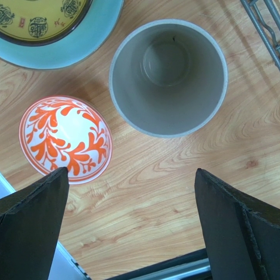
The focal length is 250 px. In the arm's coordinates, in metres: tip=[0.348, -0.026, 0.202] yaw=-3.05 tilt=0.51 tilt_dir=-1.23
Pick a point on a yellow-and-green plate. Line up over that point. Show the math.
Yellow-and-green plate: pixel (38, 23)
Where the gripper would land: (142, 137)
Gap right in the picture ≈ -0.126 m
Gap up in the picture ≈ 0.091 m
Picture right, in the arm's axes = (cos(yaw), sin(yaw)) = (cos(-3.05), sin(-3.05)) = (-0.996, -0.091)
Picture up, in the arm's axes = (-sin(yaw), cos(yaw)) = (0.091, -0.996)
Move = gap right × picture right + gap up × picture up = -0.126 × (-0.996, -0.091) + 0.091 × (0.091, -0.996) = (0.134, -0.079) m
Target = tip + move = (0.348, -0.026) + (0.134, -0.079) = (0.482, -0.105) m
Distance to move = √(0.134² + (-0.079)²) = 0.156 m
Already lined up (within 0.02 m)? 0.156 ≥ 0.02, so no
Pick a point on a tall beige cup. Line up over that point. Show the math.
Tall beige cup: pixel (167, 76)
Where the gripper would land: (142, 137)
Gap right in the picture ≈ 0.016 m
Gap up in the picture ≈ 0.034 m
Picture right, in the arm's axes = (cos(yaw), sin(yaw)) = (cos(-3.05), sin(-3.05)) = (-0.996, -0.091)
Picture up, in the arm's axes = (-sin(yaw), cos(yaw)) = (0.091, -0.996)
Move = gap right × picture right + gap up × picture up = 0.016 × (-0.996, -0.091) + 0.034 × (0.091, -0.996) = (-0.013, -0.035) m
Target = tip + move = (0.348, -0.026) + (-0.013, -0.035) = (0.335, -0.061) m
Distance to move = √((-0.013)² + (-0.035)²) = 0.037 m
Already lined up (within 0.02 m)? 0.037 ≥ 0.02, so no
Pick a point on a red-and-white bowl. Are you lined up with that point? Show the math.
Red-and-white bowl: pixel (65, 139)
Where the gripper would land: (142, 137)
Gap right in the picture ≈ -0.116 m
Gap up in the picture ≈ -0.053 m
Picture right, in the arm's axes = (cos(yaw), sin(yaw)) = (cos(-3.05), sin(-3.05)) = (-0.996, -0.091)
Picture up, in the arm's axes = (-sin(yaw), cos(yaw)) = (0.091, -0.996)
Move = gap right × picture right + gap up × picture up = -0.116 × (-0.996, -0.091) + (-0.053) × (0.091, -0.996) = (0.111, 0.063) m
Target = tip + move = (0.348, -0.026) + (0.111, 0.063) = (0.459, 0.037) m
Distance to move = √(0.111² + 0.063²) = 0.128 m
Lined up (within 0.02 m)? 0.128 ≥ 0.02, so no
